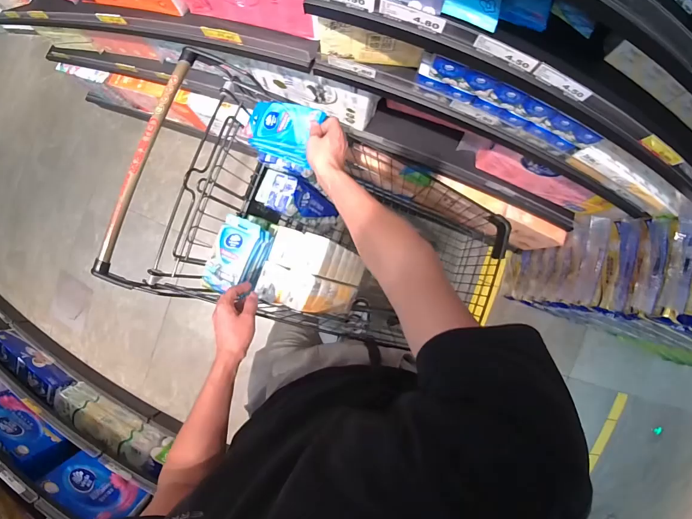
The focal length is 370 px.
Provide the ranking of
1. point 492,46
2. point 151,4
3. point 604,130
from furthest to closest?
1. point 151,4
2. point 604,130
3. point 492,46

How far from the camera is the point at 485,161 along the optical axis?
35.34 inches

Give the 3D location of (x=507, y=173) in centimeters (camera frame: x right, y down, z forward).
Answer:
(43.1, -21.7, 89.4)

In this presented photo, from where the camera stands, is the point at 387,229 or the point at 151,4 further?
the point at 151,4

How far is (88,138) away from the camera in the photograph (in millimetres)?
1417

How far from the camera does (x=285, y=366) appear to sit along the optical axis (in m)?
0.69

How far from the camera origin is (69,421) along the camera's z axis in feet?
3.58

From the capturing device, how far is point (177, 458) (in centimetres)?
39.1

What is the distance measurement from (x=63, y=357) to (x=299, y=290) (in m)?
1.49

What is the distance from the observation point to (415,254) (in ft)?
1.32

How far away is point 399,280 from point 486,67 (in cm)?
34.8

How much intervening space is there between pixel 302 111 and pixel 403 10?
0.28 meters

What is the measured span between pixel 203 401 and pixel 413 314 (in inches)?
12.28

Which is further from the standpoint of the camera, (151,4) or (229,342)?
(151,4)

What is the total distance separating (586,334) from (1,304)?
305.8 centimetres

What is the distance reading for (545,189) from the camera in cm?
88.9

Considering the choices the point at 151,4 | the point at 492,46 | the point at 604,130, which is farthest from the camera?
the point at 151,4

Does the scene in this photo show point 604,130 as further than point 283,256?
No

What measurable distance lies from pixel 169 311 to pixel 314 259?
1040 millimetres

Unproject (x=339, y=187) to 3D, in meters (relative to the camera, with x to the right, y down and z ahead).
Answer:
(-0.009, -0.103, 0.523)

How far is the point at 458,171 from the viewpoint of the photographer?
94.7 cm

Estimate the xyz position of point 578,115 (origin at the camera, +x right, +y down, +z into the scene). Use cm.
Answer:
(37.7, -21.4, 46.9)

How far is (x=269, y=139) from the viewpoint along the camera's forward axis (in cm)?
64.9
